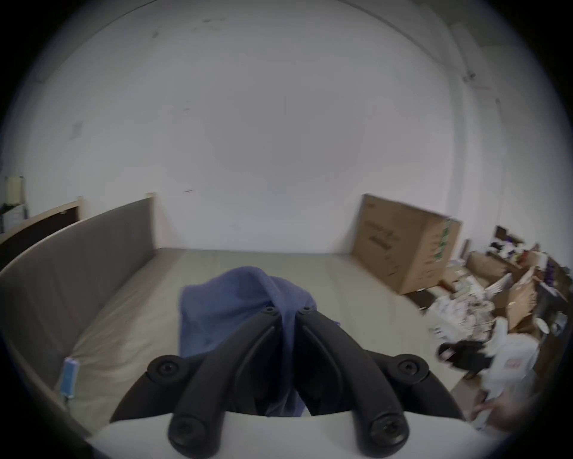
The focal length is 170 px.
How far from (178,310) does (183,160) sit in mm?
860

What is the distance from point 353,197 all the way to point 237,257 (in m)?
0.935

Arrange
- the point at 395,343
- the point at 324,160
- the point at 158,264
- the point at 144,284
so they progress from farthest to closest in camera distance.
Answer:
the point at 324,160 > the point at 158,264 > the point at 144,284 > the point at 395,343

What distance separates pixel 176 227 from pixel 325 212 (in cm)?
104.1

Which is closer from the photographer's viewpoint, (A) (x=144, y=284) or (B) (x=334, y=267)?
(A) (x=144, y=284)

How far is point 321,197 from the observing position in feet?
3.772

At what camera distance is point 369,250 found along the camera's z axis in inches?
44.23

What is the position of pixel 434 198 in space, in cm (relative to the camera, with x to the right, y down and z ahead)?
(162.7, -35.3, 138.9)

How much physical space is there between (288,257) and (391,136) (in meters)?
1.298

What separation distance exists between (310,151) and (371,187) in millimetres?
565

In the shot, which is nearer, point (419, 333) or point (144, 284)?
point (419, 333)

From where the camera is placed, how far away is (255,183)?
103.1 cm

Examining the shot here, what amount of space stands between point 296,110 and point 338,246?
1.043 metres

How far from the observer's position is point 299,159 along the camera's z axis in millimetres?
1039

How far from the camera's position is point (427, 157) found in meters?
1.224

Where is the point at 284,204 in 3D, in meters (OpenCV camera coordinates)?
(-0.012, -0.168, 1.112)

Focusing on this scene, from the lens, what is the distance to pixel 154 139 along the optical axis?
2.576 feet

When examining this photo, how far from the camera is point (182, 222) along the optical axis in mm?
995

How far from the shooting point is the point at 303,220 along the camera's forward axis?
3.850 feet

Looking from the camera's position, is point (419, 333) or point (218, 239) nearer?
point (419, 333)

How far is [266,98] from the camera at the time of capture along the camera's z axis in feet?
2.862

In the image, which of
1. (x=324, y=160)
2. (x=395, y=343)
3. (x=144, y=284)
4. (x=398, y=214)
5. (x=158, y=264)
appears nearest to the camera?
(x=395, y=343)

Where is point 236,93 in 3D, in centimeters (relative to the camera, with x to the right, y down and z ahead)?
(-31.9, -87.1, 82.1)
